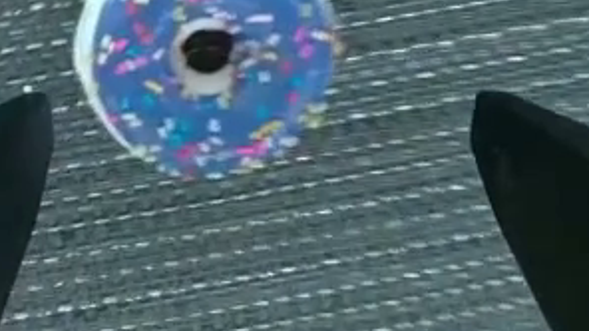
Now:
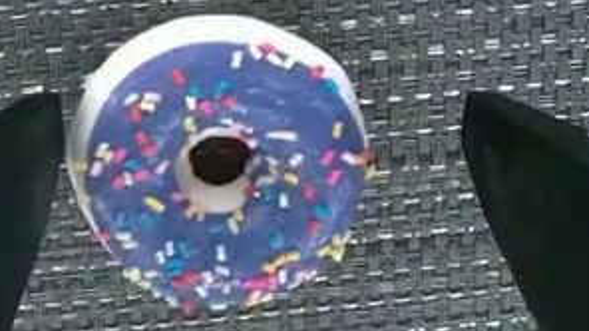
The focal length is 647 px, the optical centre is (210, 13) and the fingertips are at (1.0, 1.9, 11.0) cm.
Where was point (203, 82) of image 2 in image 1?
out of view
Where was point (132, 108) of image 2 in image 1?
[129, 3]
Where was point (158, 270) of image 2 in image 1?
[161, 144]
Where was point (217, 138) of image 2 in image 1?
[205, 32]
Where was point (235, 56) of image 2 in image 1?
out of view
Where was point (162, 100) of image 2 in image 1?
out of view
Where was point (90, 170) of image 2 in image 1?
[97, 61]
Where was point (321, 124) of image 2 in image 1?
[292, 6]
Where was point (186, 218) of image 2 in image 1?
[182, 98]
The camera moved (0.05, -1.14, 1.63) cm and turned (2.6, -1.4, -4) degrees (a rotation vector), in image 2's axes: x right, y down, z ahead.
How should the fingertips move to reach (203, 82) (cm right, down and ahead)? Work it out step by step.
Match in image 1: out of view, so can't triangulate
Depth by eye: about 9.9 cm
Right of the camera = (x - centre x) * depth / focal length = (203 - 210) * 9.9 / 647 = -0.1 cm
Down from the camera = (y - centre y) * depth / focal length = (82 - 13) * 9.9 / 647 = 1.1 cm
From the fingertips = (right, down, depth) - fingertips = (-0.1, 1.1, 9.9) - (1.0, 1.9, 11.0) = (-1.1, -0.8, -1.1) cm
Between the fingers? maybe
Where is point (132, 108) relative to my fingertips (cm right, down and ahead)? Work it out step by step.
Match in image 1: (129, 3)
Lens distortion: small
Without the rotation = (129, 3) rotated by (-2.6, 1.4, 4) degrees = (145, 27)
Parallax in y = 27 - 108 = -81 px
Pixels from centre = 27 - 13 = 14 px
Depth = (focal length * move down - pixels from centre * move ahead) / parallax = (647 * (-1.14) - 14 * 1.63) / (-81) = (-737.58 - 22.82) / (-81) = -760.4 / (-81) = 9.4 cm
Right of the camera = (x - centre x) * depth / focal length = (132 - 210) * 9.4 / 647 = -1.1 cm
Down from the camera = (y - centre y) * depth / focal length = (108 - 13) * 9.4 / 647 = 1.4 cm
From the fingertips = (right, down, depth) - fingertips = (-1.1, 1.4, 9.4) - (1.0, 1.9, 11.0) = (-2.1, -0.5, -1.6) cm
Between the fingers? maybe
